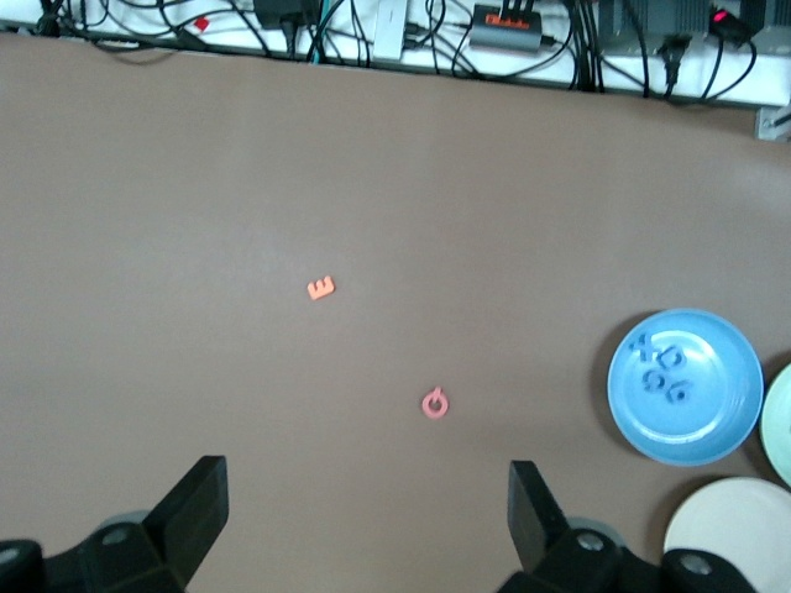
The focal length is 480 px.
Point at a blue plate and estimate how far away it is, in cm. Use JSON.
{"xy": [685, 382], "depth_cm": 62.4}
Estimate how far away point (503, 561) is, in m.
0.625
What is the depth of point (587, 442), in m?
0.629
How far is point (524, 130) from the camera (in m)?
0.646
